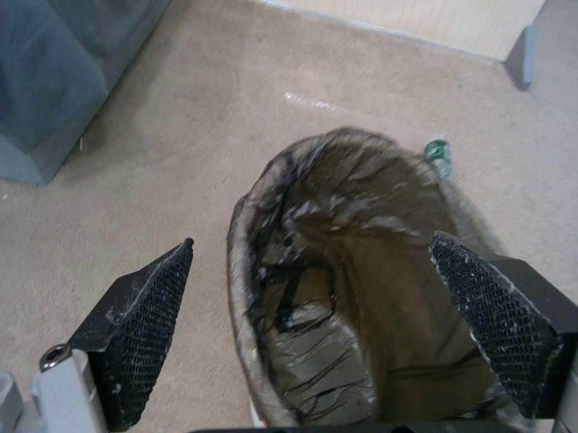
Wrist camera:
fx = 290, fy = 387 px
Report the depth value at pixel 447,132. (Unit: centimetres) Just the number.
76.3
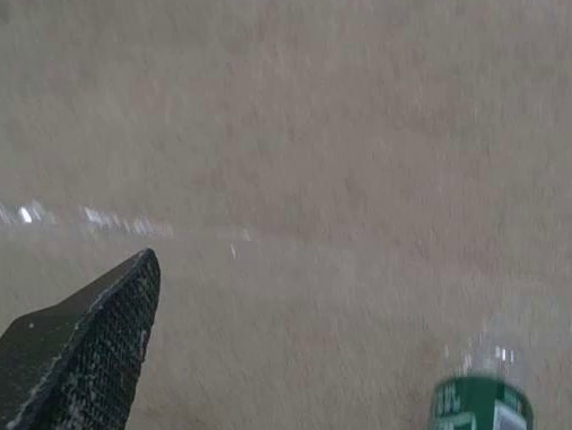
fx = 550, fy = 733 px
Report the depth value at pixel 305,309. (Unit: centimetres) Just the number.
35.5
